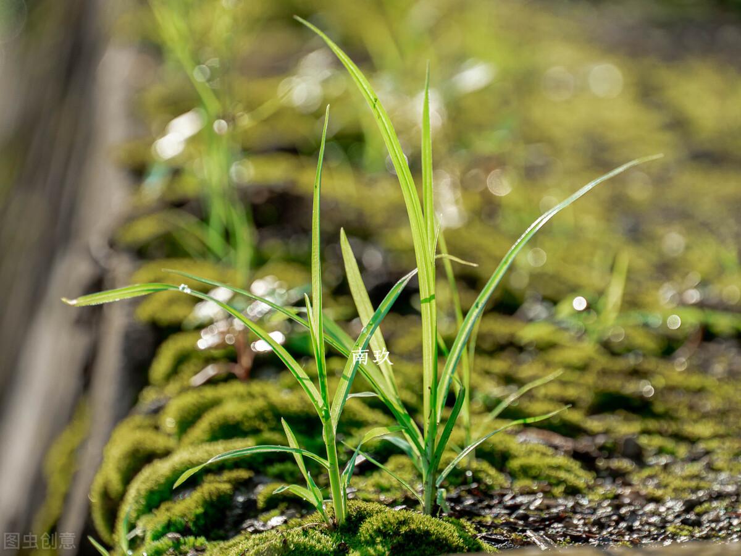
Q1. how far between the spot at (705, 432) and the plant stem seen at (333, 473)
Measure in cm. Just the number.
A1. 11.8

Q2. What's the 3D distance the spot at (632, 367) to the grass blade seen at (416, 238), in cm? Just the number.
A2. 12.5

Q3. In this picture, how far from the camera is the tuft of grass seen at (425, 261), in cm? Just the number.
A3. 19.7

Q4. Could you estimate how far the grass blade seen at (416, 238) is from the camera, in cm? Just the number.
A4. 19.6

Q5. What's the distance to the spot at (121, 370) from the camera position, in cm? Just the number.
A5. 29.3

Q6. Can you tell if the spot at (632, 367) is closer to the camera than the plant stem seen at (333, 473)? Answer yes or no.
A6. No

